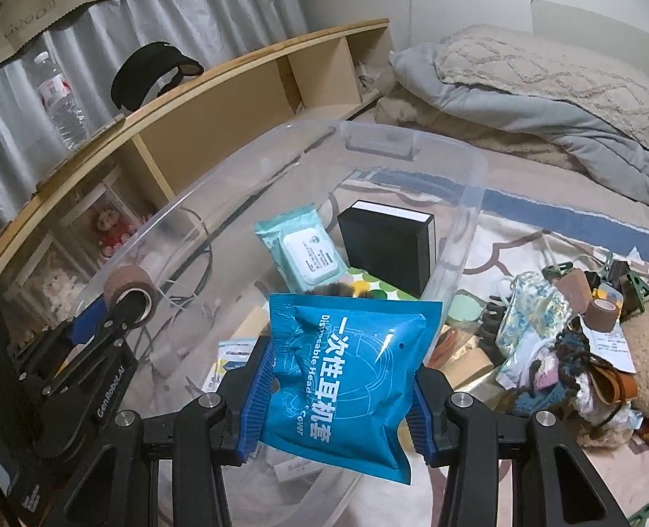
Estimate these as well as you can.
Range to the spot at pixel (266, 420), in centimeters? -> Roughly 9.6cm.
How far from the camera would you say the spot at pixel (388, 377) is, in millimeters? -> Roughly 92mm.
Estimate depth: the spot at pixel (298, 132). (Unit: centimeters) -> Roughly 36.2cm.
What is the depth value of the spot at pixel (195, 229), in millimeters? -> Roughly 297mm.
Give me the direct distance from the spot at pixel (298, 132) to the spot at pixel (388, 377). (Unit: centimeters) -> Roughly 34.7cm.
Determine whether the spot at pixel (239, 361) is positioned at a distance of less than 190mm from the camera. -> No.
